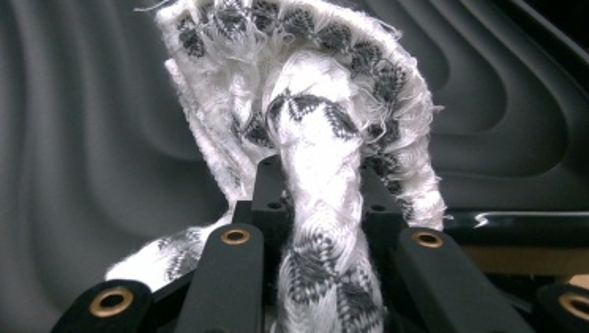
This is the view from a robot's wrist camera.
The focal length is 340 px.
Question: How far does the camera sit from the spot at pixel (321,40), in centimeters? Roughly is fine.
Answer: 10

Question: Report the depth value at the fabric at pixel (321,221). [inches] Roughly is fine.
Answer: 3

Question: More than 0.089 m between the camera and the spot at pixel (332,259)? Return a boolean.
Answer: False

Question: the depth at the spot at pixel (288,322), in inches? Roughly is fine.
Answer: 3

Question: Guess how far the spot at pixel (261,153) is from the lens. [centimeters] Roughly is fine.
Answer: 11

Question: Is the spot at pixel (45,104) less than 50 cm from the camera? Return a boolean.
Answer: True

